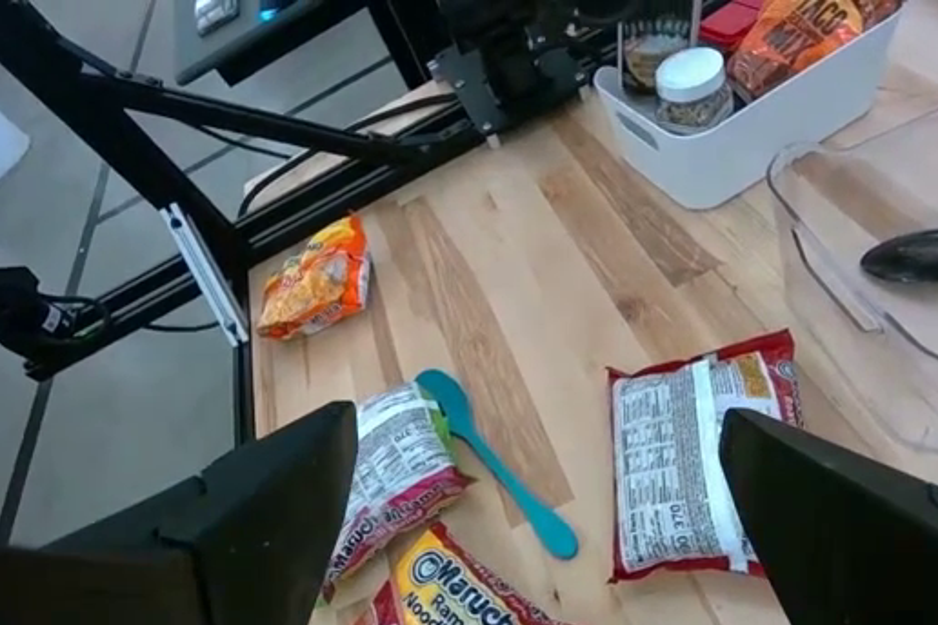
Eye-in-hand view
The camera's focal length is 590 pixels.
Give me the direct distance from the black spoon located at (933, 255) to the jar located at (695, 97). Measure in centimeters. around 18.1 centimeters
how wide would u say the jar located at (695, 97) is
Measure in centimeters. around 5.0 centimeters
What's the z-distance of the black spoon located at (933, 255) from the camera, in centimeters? around 36.6 centimeters
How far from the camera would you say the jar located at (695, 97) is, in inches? around 16.0 inches
